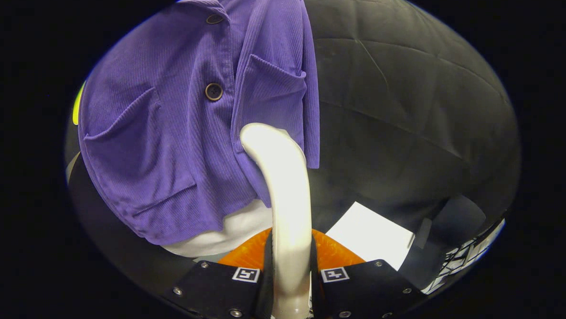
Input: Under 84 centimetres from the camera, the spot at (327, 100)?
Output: Yes
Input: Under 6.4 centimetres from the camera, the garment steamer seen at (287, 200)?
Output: No
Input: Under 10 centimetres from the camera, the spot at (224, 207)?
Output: No
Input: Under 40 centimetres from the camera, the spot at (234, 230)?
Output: Yes
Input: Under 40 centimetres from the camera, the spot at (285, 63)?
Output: Yes
